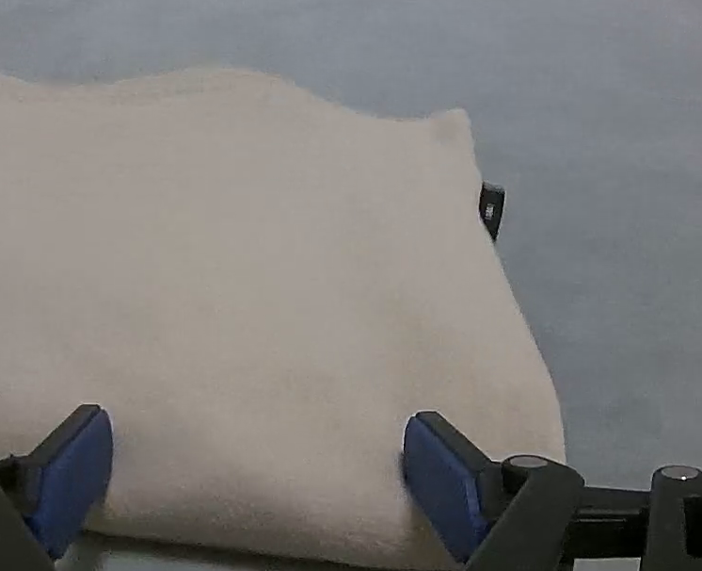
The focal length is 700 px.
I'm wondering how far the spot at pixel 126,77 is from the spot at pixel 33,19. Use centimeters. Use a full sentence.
The spot at pixel 126,77 lies at a distance from the spot at pixel 33,19 of about 14.0 centimeters.
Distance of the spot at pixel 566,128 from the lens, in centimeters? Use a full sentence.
In camera coordinates, the spot at pixel 566,128 has a depth of 35.7 centimeters.
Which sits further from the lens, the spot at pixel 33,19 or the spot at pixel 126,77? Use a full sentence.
From the camera's viewpoint, the farther of the spot at pixel 126,77 and the spot at pixel 33,19 is the spot at pixel 33,19.
